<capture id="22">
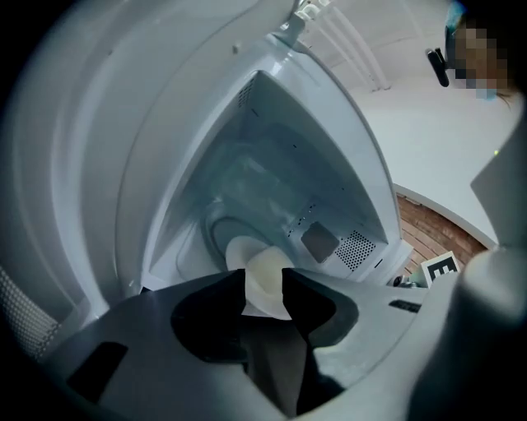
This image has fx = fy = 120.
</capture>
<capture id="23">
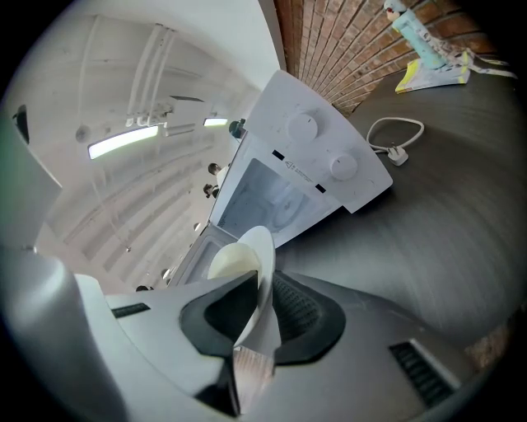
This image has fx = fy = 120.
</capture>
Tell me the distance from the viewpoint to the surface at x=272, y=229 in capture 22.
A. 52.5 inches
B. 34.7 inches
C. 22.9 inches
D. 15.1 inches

D

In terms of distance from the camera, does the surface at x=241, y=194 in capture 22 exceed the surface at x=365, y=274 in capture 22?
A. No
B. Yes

B

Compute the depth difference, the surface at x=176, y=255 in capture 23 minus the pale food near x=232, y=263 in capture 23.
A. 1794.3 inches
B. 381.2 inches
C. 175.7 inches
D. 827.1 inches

C

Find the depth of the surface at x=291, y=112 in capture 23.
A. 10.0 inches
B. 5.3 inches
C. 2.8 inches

B

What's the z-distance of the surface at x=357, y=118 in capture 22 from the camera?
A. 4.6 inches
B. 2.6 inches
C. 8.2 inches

B

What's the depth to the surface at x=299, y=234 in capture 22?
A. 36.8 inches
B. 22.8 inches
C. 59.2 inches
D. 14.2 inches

D

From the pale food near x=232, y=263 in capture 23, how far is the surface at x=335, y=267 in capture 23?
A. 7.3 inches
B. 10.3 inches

A

